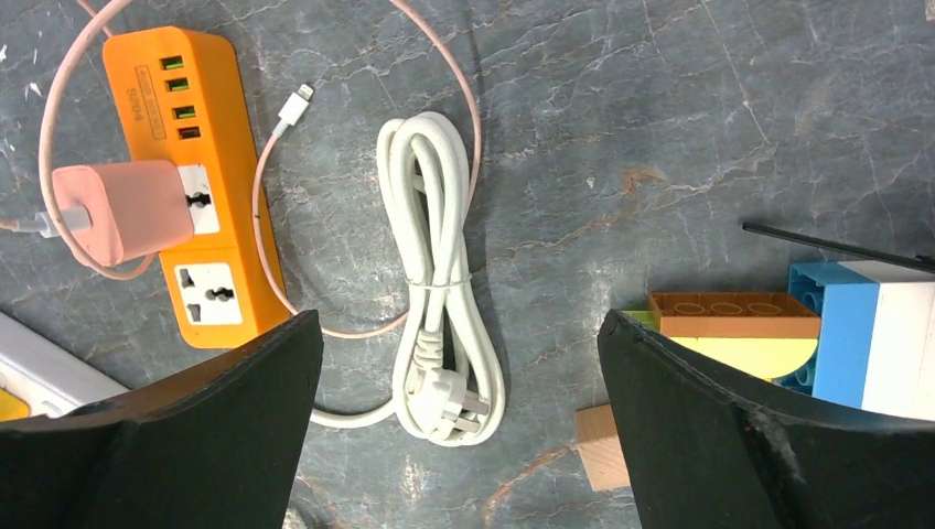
1. Which 3D move takes the pink cube-shaped adapter located at (131, 193) to the orange power strip located at (173, 76), stated as camera left/right, up/down and forward/back distances? Use cm. Count right and down and forward as positive.
(1.0, -5.6, 1.3)
2. If the goal is alignment with the long white plastic power strip located at (46, 377), is the correct sideways move for the gripper right or left?
left
3. In the image, is the pink cube-shaped adapter located at (131, 193) up or down from the long white plastic power strip located at (46, 377)?
up
